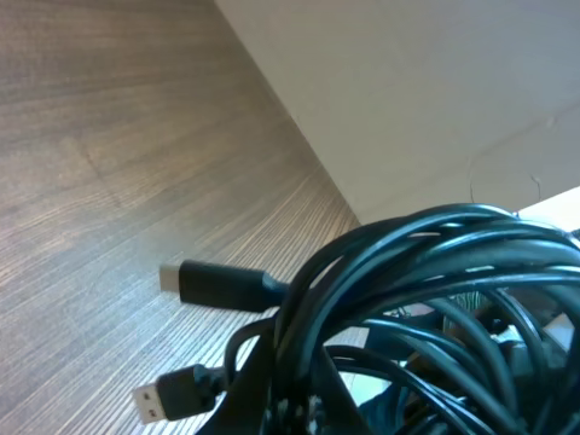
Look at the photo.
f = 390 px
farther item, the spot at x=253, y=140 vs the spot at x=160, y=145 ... spot at x=253, y=140
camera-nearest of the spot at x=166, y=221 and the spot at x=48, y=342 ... spot at x=48, y=342
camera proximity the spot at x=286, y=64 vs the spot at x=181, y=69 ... spot at x=181, y=69
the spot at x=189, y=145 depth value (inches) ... 21.9
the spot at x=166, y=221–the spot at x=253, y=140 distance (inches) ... 10.6
